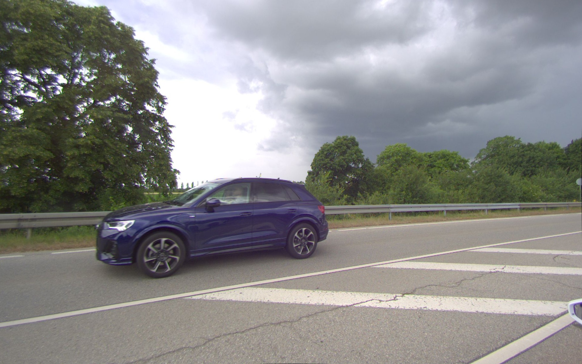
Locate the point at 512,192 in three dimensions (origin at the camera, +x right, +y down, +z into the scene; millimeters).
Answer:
(16000, 569, 21739)

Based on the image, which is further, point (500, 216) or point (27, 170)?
point (500, 216)

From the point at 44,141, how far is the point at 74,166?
4.09 feet

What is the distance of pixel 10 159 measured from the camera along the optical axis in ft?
28.7

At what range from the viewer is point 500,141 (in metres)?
64.6

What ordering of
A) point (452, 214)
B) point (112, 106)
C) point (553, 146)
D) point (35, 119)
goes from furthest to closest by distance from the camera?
point (553, 146) → point (452, 214) → point (112, 106) → point (35, 119)

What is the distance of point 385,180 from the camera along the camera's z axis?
4443 centimetres

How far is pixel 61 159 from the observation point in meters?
10.4

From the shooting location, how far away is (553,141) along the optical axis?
191 ft

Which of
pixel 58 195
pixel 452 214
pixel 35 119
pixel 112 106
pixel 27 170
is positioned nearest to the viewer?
pixel 27 170

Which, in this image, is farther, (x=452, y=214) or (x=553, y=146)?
(x=553, y=146)

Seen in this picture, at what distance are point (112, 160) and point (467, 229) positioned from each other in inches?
498

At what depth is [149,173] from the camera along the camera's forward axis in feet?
39.8

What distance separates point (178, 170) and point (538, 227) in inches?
589

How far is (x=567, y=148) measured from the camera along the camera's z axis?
185ft

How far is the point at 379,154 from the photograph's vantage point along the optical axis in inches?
1946

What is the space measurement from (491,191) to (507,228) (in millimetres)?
11501

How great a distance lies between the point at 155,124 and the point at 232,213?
430 inches

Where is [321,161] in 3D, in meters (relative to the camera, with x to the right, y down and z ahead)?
(3.70, -2.88, 39.42)

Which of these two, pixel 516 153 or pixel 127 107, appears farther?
pixel 516 153

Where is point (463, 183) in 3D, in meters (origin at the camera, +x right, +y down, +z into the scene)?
(12.07, -0.04, 21.12)

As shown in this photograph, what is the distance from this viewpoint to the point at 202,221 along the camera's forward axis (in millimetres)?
4974

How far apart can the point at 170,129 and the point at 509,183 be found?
23.8 metres
